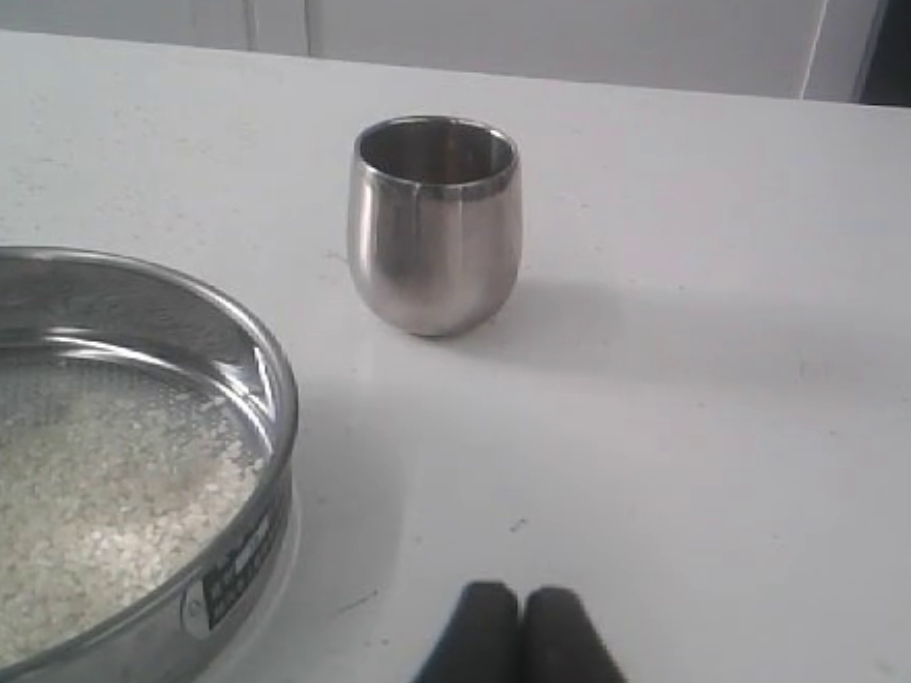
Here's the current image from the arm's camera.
Query: How wide is the cup from the gripper's point of view?
Result: 7.0 cm
Query: From the cup located at x=435, y=224, how far is the sieve located at x=245, y=363?
Result: 9.1 cm
Query: Looking at this photo, what's the depth of the sieve?
Result: 37.4 cm
